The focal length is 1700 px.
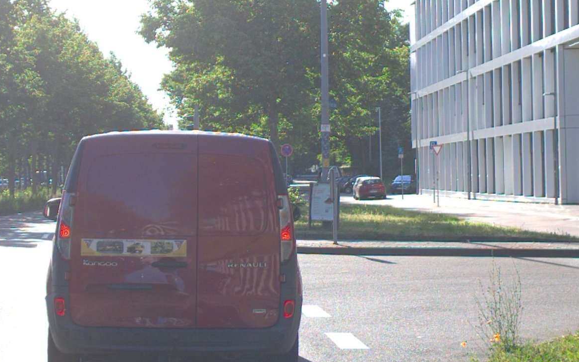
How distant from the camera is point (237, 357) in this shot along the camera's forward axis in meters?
11.0

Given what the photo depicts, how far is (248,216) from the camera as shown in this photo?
36.2ft

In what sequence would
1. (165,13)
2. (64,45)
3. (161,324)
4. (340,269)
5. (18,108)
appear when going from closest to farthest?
(161,324) → (340,269) → (165,13) → (18,108) → (64,45)

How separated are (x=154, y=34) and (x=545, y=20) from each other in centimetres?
2530

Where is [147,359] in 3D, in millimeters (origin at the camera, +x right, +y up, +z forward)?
(-912, -1137, 10890)

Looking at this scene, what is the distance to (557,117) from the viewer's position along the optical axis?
242 ft

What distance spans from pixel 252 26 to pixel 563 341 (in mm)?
39316

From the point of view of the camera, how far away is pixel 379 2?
5252 cm

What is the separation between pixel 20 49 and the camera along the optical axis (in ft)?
212

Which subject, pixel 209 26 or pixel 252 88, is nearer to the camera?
pixel 209 26

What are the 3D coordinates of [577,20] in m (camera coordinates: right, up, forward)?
(11.86, 6.58, 70.13)

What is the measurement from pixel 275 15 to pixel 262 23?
1.69 ft

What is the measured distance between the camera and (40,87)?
6483 centimetres

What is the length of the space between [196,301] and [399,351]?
3886mm

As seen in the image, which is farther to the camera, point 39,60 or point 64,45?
point 64,45

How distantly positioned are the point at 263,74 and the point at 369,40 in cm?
462

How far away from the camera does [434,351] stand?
1452 centimetres

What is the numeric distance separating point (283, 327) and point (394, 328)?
5476mm

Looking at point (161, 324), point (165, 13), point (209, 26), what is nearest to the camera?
point (161, 324)

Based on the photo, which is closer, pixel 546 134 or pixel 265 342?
pixel 265 342

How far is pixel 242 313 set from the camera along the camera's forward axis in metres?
11.0

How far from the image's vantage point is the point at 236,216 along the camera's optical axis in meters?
11.0

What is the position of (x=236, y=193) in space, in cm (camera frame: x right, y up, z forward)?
(-35, -8, 1104)
